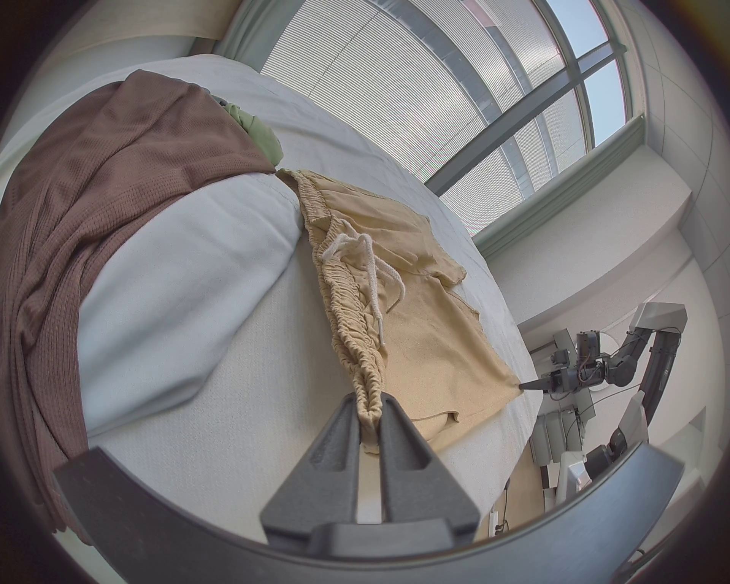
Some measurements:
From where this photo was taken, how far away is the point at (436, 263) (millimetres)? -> about 395 millimetres
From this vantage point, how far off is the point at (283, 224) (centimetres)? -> about 18 centimetres
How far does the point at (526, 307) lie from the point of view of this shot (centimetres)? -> about 154 centimetres
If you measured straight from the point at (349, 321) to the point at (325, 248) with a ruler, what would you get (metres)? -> about 0.08 metres
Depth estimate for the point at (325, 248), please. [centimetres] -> about 16 centimetres
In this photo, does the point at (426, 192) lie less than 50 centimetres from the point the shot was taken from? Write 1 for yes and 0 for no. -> 0
